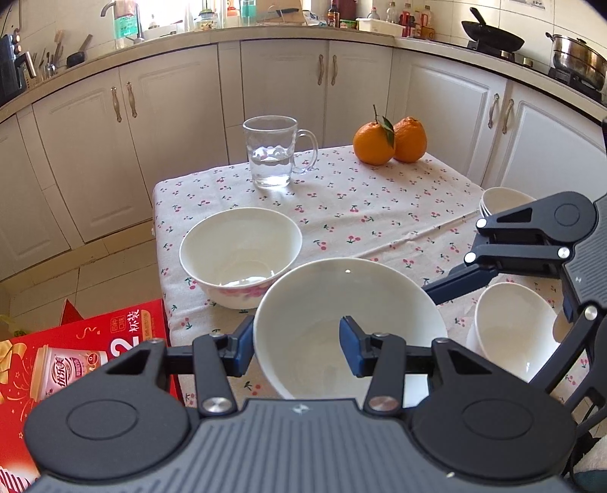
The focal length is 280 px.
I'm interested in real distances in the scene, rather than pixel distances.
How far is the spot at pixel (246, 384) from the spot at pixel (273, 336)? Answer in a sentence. The distance separating the spot at pixel (246, 384) and the spot at pixel (273, 336) is roughly 8.1 centimetres.
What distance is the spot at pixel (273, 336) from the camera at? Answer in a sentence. The picture puts the spot at pixel (273, 336) at a depth of 15.2 centimetres.
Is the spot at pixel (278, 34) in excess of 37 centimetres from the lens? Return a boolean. true
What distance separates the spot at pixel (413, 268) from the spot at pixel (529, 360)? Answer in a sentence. The segment joining the spot at pixel (413, 268) and the spot at pixel (529, 360) has a length of 17.3 centimetres.
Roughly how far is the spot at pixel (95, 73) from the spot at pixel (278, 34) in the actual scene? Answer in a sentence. The actual distance between the spot at pixel (95, 73) and the spot at pixel (278, 34) is close to 67.7 centimetres.
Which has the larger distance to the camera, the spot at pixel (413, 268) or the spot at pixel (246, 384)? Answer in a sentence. When the spot at pixel (413, 268) and the spot at pixel (246, 384) are compared by camera distance, the farther is the spot at pixel (413, 268).
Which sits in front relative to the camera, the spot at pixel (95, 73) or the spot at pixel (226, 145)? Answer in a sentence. For the spot at pixel (95, 73) versus the spot at pixel (226, 145), closer to the camera is the spot at pixel (95, 73).
